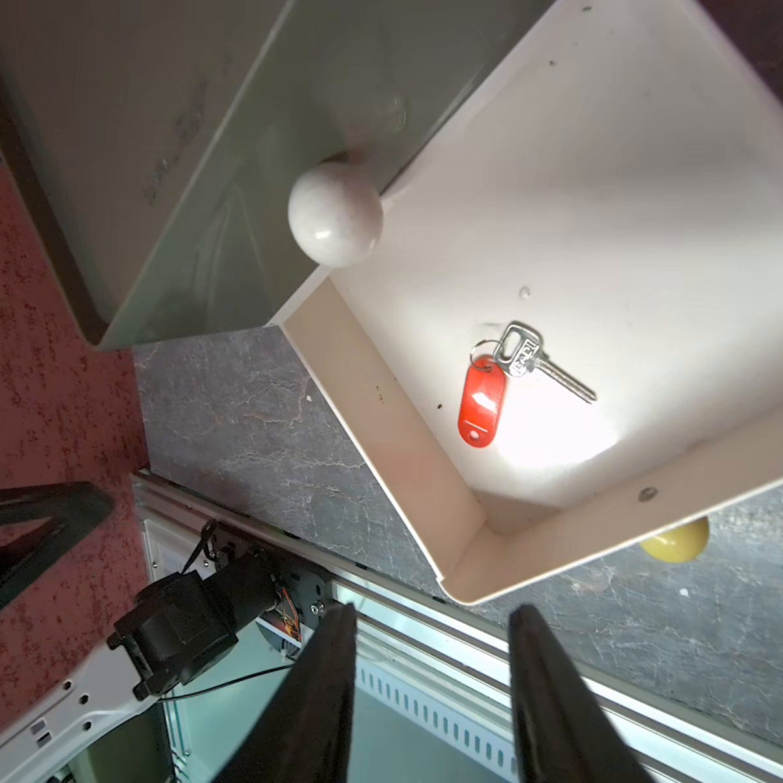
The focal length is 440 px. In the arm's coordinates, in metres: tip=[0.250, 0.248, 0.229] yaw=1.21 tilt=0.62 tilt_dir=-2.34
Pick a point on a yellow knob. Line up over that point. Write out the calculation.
Yellow knob: at (678, 545)
Spot straight below the gripper: (594, 435)
Gap right in the picture ~ 0.042 m
Gap up in the picture ~ -0.026 m
Picture right, in the arm's axes = (cos(yaw), sin(yaw)) = (cos(1.21), sin(1.21)) = (0.353, 0.936)
Picture up, in the arm's axes = (-sin(yaw), cos(yaw)) = (-0.936, 0.353)
Move = gap right * picture right + gap up * picture up = 0.042 * (0.353, 0.936) + (-0.026) * (-0.936, 0.353) = (0.039, 0.030) m
Target = tip + move = (0.250, 0.248) + (0.039, 0.030) = (0.289, 0.278) m
Length of the move = sqrt(0.039**2 + 0.030**2) = 0.049 m
Lined up before the move (within 0.02 m)? 0.049 >= 0.02, so no
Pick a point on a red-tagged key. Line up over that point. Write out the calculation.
Red-tagged key: at (487, 379)
Spot straight below the gripper: (594, 435)
Gap right in the picture ~ -0.054 m
Gap up in the picture ~ 0.020 m
Picture right, in the arm's axes = (cos(yaw), sin(yaw)) = (cos(1.21), sin(1.21)) = (0.353, 0.936)
Picture up, in the arm's axes = (-sin(yaw), cos(yaw)) = (-0.936, 0.353)
Move = gap right * picture right + gap up * picture up = -0.054 * (0.353, 0.936) + 0.020 * (-0.936, 0.353) = (-0.038, -0.043) m
Target = tip + move = (0.250, 0.248) + (-0.038, -0.043) = (0.212, 0.205) m
Length of the move = sqrt((-0.038)**2 + (-0.043)**2) = 0.057 m
Lined up before the move (within 0.02 m)? 0.057 >= 0.02, so no
